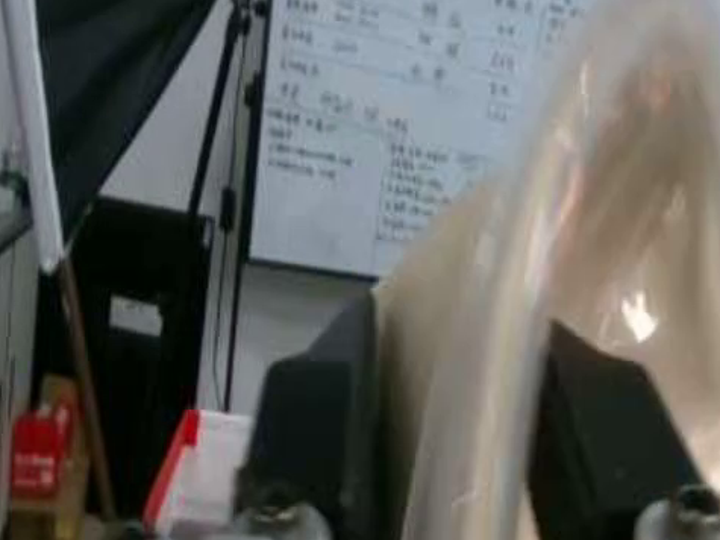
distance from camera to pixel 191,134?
2.47 meters.

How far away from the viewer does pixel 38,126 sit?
1.02 meters.

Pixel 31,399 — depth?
2.47 meters.

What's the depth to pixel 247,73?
2.39 meters.

